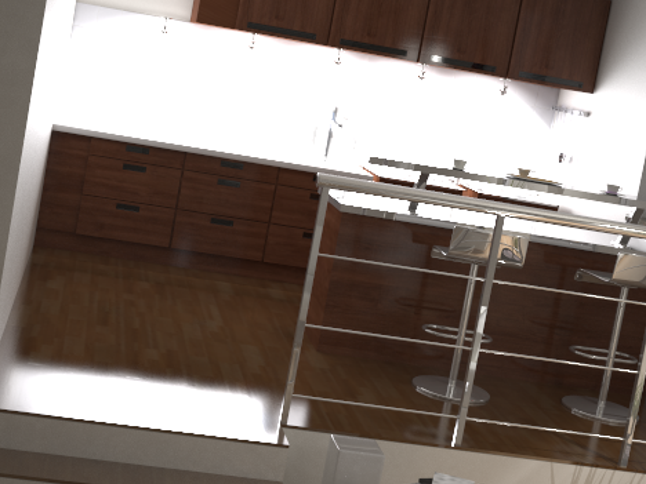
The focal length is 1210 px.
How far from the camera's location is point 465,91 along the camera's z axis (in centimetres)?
864

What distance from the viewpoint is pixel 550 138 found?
8.68m

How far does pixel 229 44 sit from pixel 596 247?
309cm

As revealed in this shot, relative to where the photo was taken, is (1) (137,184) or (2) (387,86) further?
(2) (387,86)

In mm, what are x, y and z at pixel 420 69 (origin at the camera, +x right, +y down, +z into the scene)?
(691, -1229, 8549)

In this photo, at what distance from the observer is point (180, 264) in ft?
25.9

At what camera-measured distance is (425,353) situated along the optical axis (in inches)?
255

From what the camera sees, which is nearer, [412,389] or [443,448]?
[443,448]

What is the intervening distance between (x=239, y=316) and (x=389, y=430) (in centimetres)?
180

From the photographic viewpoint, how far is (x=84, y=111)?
8.20 m

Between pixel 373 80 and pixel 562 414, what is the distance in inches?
128

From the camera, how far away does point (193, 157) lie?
7.76m

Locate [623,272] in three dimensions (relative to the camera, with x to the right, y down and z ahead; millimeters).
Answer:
(1449, 141, 5918)

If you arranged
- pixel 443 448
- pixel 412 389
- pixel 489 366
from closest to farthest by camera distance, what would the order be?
pixel 443 448 < pixel 412 389 < pixel 489 366

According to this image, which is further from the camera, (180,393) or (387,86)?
(387,86)

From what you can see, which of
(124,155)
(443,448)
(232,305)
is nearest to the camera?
(443,448)

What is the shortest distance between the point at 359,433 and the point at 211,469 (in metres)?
0.69

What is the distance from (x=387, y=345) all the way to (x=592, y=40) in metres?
2.91

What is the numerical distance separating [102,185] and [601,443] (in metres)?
3.59

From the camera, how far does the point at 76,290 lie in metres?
6.72

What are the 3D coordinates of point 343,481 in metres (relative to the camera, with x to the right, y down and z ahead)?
(0.08, 0.93, 4.80)

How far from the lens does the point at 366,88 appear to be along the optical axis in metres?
8.51

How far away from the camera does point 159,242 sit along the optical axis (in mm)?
7819
